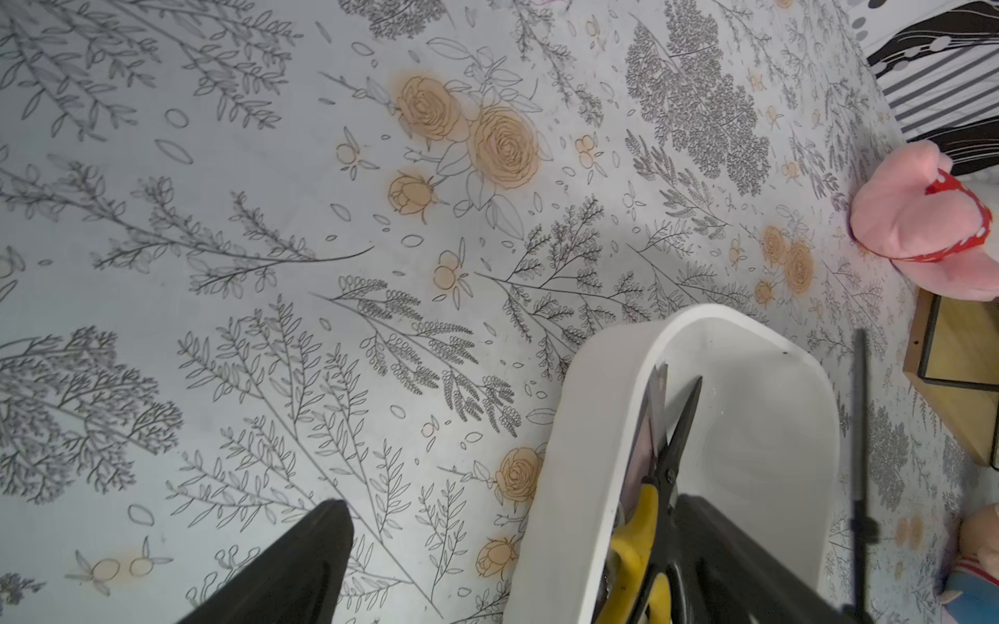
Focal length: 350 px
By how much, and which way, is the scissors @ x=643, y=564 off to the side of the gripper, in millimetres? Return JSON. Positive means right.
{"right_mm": 64}
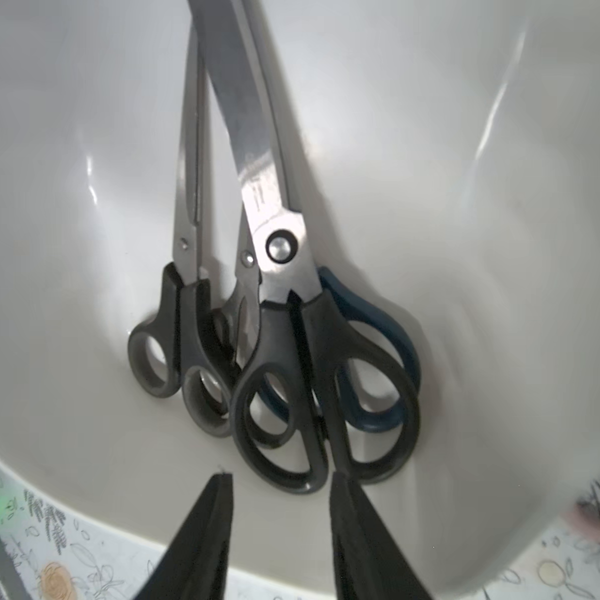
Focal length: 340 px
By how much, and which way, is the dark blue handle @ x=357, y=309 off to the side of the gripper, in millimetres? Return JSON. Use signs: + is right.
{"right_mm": 25}
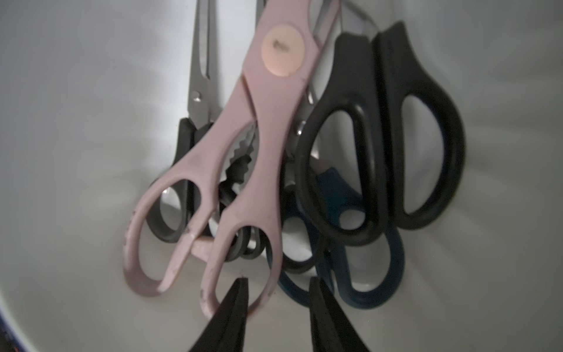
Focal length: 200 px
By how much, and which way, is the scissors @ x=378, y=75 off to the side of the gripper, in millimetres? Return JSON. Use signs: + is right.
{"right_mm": 33}
